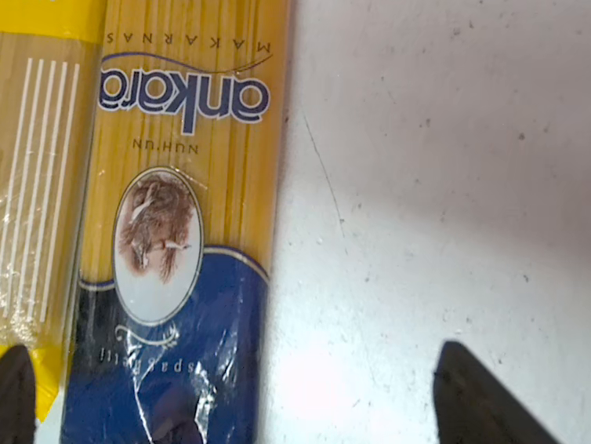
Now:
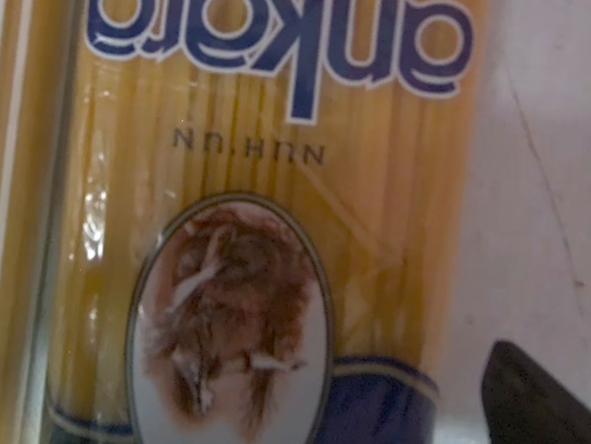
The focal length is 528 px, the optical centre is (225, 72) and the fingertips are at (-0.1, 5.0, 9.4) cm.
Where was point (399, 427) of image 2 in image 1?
[240, 280]
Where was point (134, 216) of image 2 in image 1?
[116, 181]
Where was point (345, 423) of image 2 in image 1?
[211, 275]
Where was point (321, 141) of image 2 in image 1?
[197, 143]
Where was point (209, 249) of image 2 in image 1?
[147, 193]
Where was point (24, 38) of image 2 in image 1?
[72, 102]
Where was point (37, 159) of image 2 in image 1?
[77, 161]
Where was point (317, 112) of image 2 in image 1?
[194, 130]
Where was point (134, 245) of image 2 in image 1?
[116, 194]
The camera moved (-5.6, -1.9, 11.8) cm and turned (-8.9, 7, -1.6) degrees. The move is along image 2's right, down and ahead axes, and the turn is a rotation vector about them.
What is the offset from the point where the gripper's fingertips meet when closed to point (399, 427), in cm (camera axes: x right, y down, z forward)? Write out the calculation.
Match in image 1: (240, 280)
Lens distortion: small
With the camera's turn undone = (240, 280) rotated by (8.9, -7, 1.6) degrees = (172, 190)
Shift in y = 190 - 427 = -237 px
Pixels from centre = 190 - 72 = 118 px
Depth = (focal length · move down - pixels from centre · move ahead) / shift = (528 · (-1.9) - 118 · 11.8) / (-237) = (-1003.2 - 1392.4) / (-237) = -2395.6 / (-237) = 10.1 cm
Right of the camera ≈ 3.4 cm
Down from the camera ≈ 6.4 cm
From the fingertips = (right, down, depth) - fingertips = (3.4, 6.4, 10.1) - (-0.1, 5.0, 9.4) = (3.5, 1.4, 0.7) cm
Between the fingers? maybe
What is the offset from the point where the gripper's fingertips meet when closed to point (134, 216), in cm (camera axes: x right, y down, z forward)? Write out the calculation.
Match in image 1: (116, 181)
Lens distortion: small
With the camera's turn undone = (116, 181) rotated by (8.9, -7, 1.6) degrees = (47, 96)
Shift in y = 96 - 216 = -120 px
Pixels from centre = 96 - 72 = 24 px
Depth = (focal length · move down - pixels from centre · move ahead) / shift = (528 · (-1.9) - 24 · 11.8) / (-120) = (-1003.2 - 283.2) / (-120) = -1286.4 / (-120) = 10.7 cm
Right of the camera ≈ -1.8 cm
Down from the camera ≈ 2.7 cm
From the fingertips = (right, down, depth) - fingertips = (-1.8, 2.7, 10.7) - (-0.1, 5.0, 9.4) = (-1.7, -2.3, 1.3) cm
Between the fingers? no
